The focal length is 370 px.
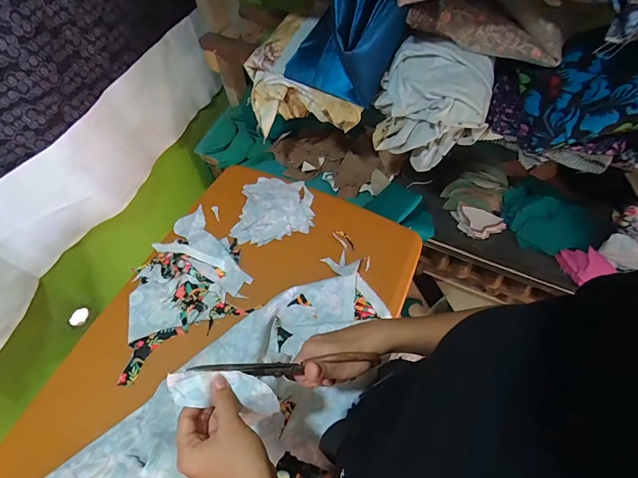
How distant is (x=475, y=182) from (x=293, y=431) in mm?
643

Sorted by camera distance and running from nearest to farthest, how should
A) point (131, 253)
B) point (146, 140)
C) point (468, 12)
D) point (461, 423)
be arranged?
point (461, 423) → point (468, 12) → point (146, 140) → point (131, 253)

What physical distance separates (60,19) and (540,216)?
3.347ft

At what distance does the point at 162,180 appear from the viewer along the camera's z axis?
1144 millimetres

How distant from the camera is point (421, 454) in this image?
0.435 meters

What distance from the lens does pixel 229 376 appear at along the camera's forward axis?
375mm

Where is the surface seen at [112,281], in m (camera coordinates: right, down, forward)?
(-0.584, 0.121, 1.041)

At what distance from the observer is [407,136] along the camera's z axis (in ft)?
2.219

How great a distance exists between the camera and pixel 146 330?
2.136ft

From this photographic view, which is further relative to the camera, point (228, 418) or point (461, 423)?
point (461, 423)

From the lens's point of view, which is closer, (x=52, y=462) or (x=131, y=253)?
(x=52, y=462)

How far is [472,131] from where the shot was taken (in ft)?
2.087

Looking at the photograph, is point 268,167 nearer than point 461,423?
No

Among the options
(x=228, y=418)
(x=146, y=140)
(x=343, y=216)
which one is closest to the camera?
(x=228, y=418)

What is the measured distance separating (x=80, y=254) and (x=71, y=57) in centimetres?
50.3

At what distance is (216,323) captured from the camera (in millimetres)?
651

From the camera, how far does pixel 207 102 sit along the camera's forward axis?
1066 mm

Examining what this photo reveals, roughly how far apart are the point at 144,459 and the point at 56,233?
0.557 metres

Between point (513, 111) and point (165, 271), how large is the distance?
682mm

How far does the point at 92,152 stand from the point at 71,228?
178 millimetres

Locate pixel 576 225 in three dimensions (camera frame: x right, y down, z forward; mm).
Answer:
(564, -29, 804)

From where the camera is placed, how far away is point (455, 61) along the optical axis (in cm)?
60.8

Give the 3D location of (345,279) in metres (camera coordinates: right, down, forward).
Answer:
(0.048, 0.074, 0.674)
